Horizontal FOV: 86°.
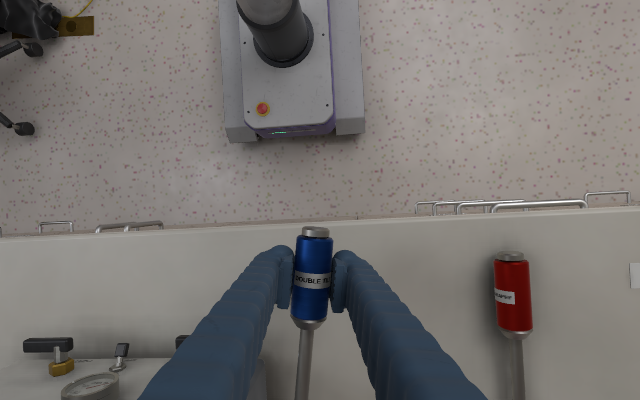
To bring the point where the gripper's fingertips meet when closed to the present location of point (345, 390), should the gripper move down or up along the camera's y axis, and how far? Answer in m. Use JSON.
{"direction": "down", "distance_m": 0.145}

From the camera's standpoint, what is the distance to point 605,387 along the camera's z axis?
13.90 inches

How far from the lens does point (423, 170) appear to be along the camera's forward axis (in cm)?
128.9

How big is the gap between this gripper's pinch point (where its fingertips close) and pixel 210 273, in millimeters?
156

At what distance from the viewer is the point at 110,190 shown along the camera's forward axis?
55.63 inches

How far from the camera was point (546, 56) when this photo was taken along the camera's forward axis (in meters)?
1.25

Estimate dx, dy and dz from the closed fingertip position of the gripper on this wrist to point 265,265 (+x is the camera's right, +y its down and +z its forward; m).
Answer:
(-0.033, -0.018, -0.045)

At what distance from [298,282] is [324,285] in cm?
2.2

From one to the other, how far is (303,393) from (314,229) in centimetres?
14.0

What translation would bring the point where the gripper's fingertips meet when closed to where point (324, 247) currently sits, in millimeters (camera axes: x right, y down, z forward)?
(11, -27, -15)

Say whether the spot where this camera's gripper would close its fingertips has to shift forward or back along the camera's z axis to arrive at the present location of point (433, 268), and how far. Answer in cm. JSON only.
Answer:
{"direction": "forward", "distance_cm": 7.5}

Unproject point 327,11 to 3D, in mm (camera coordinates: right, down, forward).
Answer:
(24, -600, 1090)

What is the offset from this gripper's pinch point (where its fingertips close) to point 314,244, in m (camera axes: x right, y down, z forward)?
(0.003, -0.030, -0.018)

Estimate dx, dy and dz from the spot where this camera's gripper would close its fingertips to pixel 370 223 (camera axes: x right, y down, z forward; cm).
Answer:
(6.3, -4.0, 8.2)

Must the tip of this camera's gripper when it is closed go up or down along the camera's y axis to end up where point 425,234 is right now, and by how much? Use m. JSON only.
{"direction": "up", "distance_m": 0.029}

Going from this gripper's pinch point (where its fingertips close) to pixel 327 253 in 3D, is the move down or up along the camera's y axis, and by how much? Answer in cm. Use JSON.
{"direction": "up", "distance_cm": 2.2}

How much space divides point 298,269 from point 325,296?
0.105 ft

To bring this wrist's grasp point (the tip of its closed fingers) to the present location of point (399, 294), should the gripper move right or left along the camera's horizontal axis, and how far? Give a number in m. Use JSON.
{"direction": "right", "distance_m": 0.094}

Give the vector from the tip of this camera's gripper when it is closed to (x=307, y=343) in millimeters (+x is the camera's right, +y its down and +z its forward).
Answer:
(-4, 55, -7)

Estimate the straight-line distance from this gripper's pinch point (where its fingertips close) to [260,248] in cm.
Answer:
11.2
